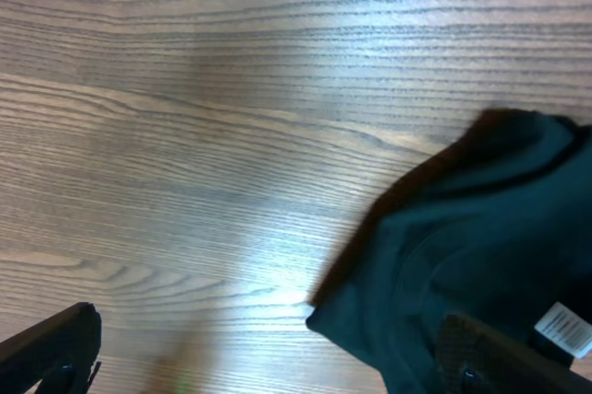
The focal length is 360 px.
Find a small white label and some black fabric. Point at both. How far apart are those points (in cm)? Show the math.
Small white label: pixel (562, 327), depth ~ 25.6 cm
Black fabric: pixel (497, 246), depth ~ 28.1 cm
Gap in the image plane ~ 6.4 cm
Depth gap = 28.1 - 25.6 = 2.5 cm
Straight-line distance = sqrt(gap in the image plane**2 + depth gap**2) = sqrt(6.4**2 + 2.5**2) = 6.9 cm
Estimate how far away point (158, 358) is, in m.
0.38
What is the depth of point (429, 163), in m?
0.29
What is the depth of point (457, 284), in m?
0.29
